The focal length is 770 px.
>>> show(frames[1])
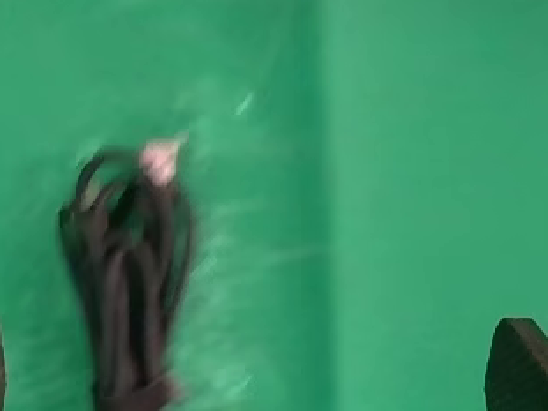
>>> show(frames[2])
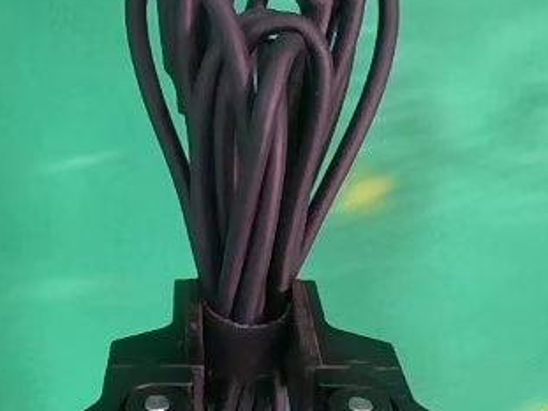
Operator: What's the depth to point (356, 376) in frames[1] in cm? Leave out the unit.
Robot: 29.1
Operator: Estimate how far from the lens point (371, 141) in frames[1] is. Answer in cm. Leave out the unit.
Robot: 28.8
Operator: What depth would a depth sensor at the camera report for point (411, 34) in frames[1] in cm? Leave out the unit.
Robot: 28.8
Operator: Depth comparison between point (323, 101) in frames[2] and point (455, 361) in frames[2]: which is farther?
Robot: point (455, 361) in frames[2]
